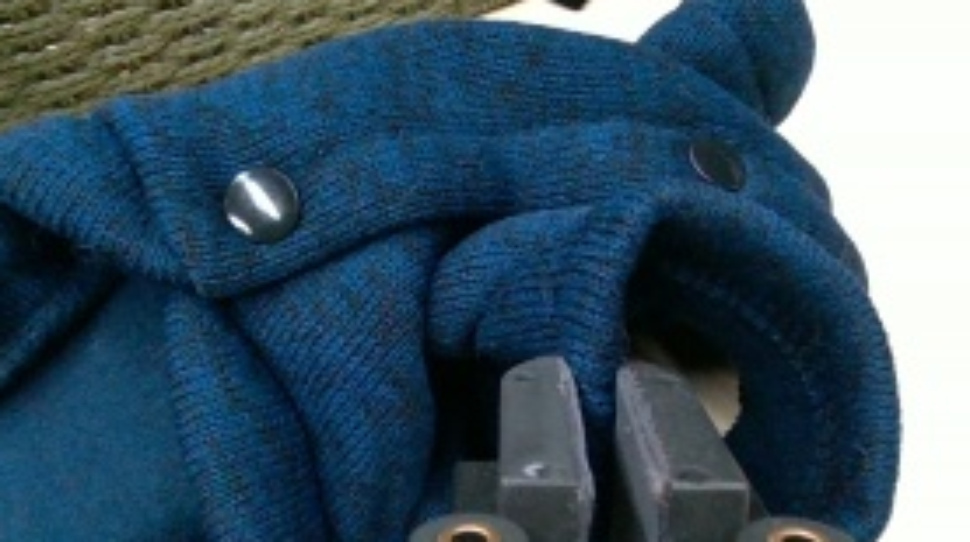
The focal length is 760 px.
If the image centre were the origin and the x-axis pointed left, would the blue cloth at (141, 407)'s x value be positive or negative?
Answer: Positive.
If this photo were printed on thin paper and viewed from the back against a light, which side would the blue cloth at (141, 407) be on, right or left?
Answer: Right.
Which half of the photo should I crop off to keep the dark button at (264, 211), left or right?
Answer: Right.
